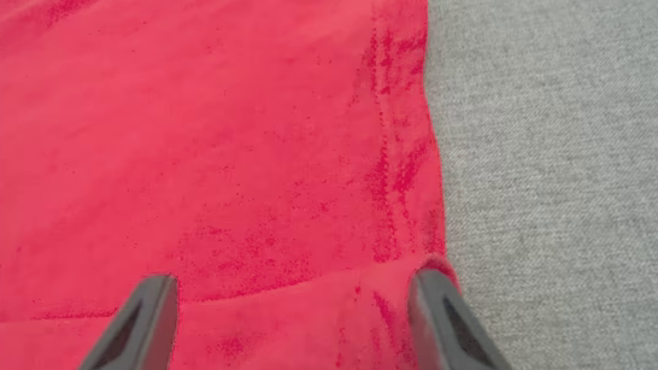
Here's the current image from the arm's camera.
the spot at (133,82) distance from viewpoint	22cm
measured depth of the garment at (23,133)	22cm
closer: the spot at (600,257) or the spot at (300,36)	the spot at (600,257)
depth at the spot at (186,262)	17cm
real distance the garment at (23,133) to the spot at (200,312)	12cm
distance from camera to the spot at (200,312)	15cm
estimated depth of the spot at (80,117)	21cm
